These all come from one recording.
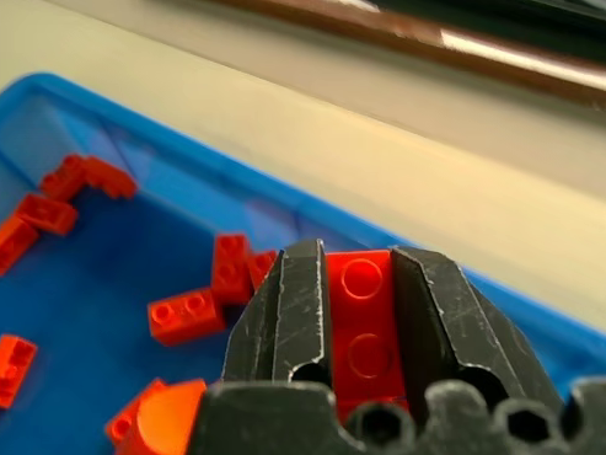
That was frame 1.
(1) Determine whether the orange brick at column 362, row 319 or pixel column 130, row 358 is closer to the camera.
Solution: the orange brick at column 362, row 319
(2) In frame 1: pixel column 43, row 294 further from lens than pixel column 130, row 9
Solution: nope
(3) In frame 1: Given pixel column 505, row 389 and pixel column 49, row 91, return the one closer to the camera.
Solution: pixel column 505, row 389
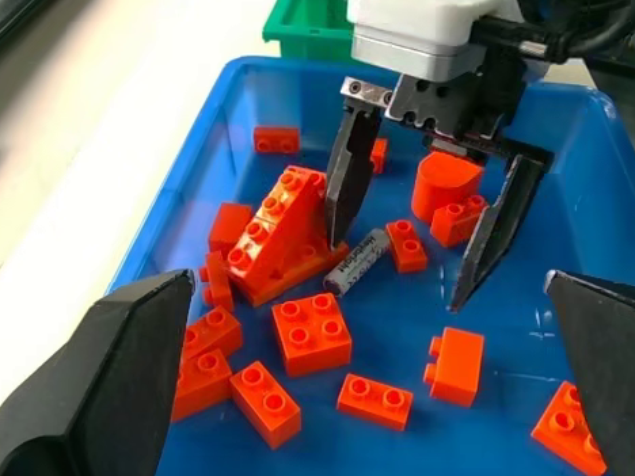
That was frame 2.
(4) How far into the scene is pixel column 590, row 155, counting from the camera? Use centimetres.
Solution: 29 cm
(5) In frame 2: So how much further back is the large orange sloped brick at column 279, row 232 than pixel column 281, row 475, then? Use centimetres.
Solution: 5 cm
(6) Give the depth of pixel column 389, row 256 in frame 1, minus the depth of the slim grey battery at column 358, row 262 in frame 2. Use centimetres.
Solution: -16 cm
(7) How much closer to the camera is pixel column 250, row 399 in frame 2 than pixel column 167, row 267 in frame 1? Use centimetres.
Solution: 6 cm
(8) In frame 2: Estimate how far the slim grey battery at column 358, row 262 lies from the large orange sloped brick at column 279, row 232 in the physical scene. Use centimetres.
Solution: 4 cm
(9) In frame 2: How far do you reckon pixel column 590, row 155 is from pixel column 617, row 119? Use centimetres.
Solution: 2 cm
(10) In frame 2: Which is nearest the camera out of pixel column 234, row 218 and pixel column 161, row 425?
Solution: pixel column 161, row 425
